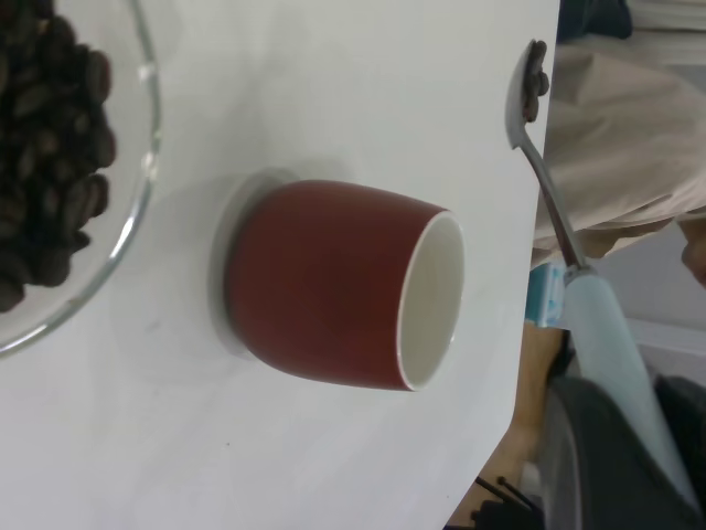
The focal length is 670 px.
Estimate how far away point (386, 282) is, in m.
0.269
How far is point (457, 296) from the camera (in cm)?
33.7
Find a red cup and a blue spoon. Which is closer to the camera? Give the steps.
Red cup: pixel (321, 287), depth ≈ 27.8 cm
Blue spoon: pixel (606, 343), depth ≈ 12.0 cm
Compare the depths: 12.0 < 27.8
Closer: blue spoon
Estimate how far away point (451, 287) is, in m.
0.335
